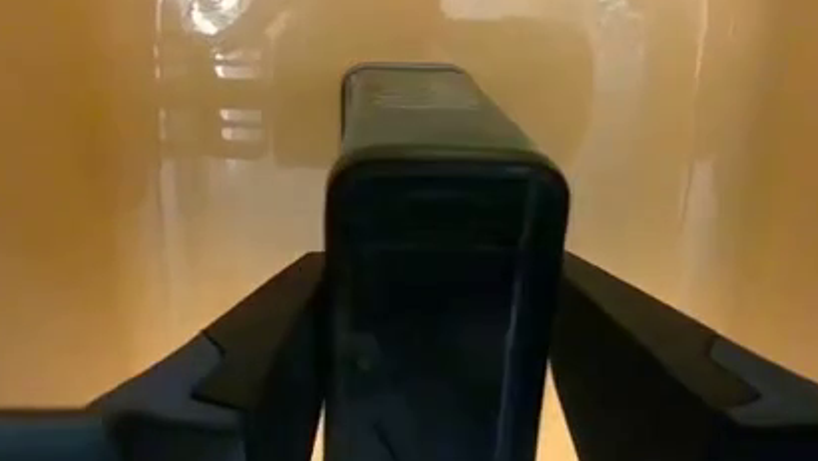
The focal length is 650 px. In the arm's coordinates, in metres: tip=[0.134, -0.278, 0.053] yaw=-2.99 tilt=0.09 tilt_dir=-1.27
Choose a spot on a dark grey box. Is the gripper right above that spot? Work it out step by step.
Dark grey box: at (437, 282)
Where the gripper would land: (437, 274)
Offset right in the image ≈ -0.003 m
Offset up in the image ≈ 0.010 m
Image right, in the arm's axes = (cos(yaw), sin(yaw)) = (cos(-2.99), sin(-2.99)) = (-0.989, -0.151)
Image up, in the arm's axes = (-sin(yaw), cos(yaw)) = (0.151, -0.989)
Move = offset right · image right + offset up · image up = -0.003 · (-0.989, -0.151) + 0.010 · (0.151, -0.989) = (0.004, -0.009) m
Goal = tip + move = (0.134, -0.278) + (0.004, -0.009) = (0.138, -0.287) m
Distance to move = √(0.004² + (-0.009)²) = 0.010 m
Lined up (within 0.02 m)? 0.010 < 0.02, so yes
